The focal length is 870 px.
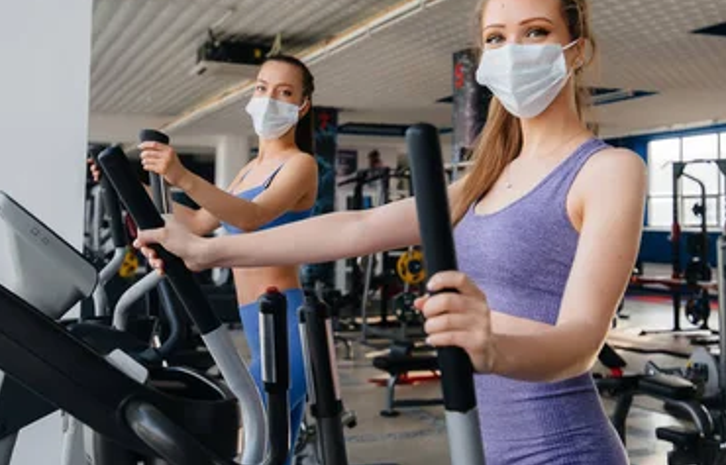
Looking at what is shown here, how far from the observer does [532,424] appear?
1087 millimetres

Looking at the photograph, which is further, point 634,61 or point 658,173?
point 658,173

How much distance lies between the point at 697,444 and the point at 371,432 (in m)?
1.99

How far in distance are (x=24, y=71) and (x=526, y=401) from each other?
155 cm

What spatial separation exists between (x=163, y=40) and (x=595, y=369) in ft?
15.9

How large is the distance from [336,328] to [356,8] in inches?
171

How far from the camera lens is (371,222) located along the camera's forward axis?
50.7 inches

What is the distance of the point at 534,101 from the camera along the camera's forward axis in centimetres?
123

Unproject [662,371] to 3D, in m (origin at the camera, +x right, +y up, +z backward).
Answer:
(1.51, -0.70, -4.32)

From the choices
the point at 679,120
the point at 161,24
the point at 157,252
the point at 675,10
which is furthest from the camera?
the point at 679,120

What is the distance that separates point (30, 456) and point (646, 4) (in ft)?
16.4

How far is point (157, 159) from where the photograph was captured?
1.55 metres

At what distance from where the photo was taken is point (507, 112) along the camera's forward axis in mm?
1335

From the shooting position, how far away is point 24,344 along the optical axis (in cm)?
79

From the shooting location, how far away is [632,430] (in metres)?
5.27

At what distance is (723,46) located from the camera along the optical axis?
7248mm

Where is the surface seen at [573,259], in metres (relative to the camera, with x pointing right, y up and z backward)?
(0.26, -0.03, -1.07)

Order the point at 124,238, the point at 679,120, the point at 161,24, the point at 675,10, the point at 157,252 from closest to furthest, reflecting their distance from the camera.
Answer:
1. the point at 157,252
2. the point at 124,238
3. the point at 675,10
4. the point at 161,24
5. the point at 679,120

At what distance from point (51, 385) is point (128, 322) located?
1.60 metres

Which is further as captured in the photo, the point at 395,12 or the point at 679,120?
the point at 679,120

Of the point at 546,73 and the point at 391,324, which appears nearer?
the point at 546,73

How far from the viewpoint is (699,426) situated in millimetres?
3936

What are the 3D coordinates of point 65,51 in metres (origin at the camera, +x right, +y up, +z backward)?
(-0.71, 0.44, -2.15)
